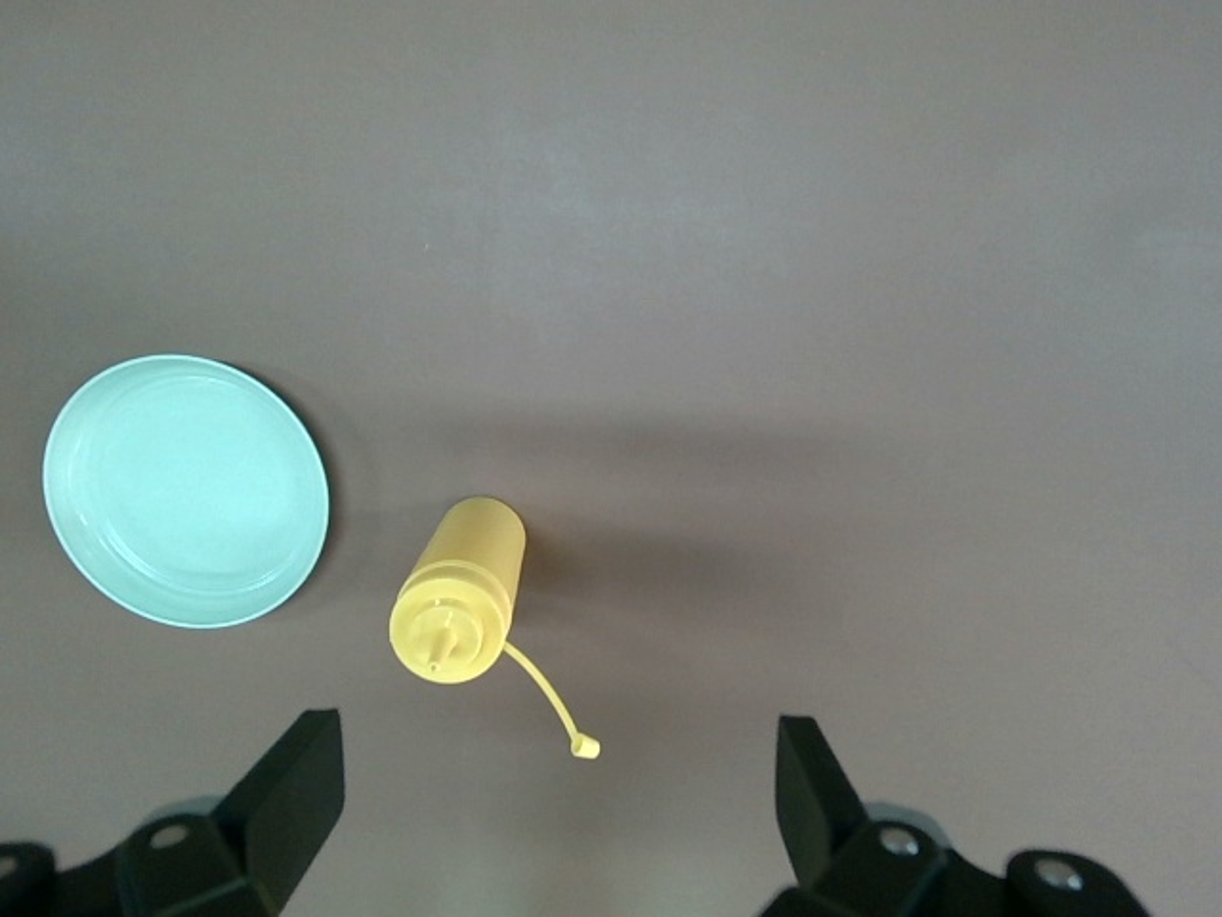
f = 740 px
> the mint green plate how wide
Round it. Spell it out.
twenty centimetres
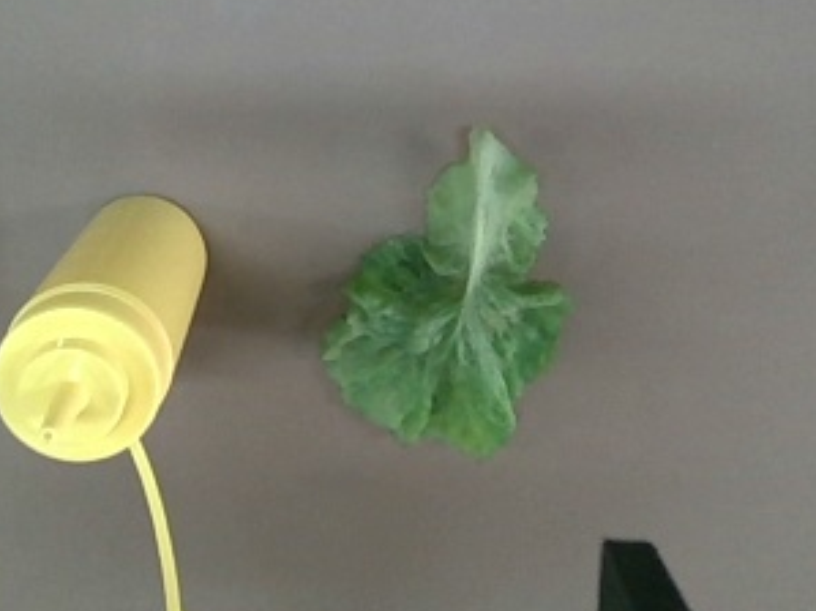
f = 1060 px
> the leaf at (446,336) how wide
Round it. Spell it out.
eleven centimetres
